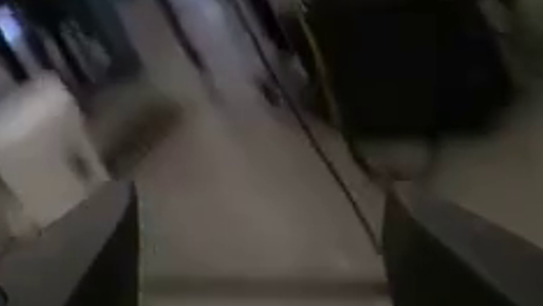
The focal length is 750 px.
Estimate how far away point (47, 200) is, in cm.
302.3
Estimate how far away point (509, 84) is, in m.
2.483
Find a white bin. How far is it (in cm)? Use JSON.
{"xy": [33, 140], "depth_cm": 293.4}
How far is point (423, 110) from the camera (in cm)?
245.8
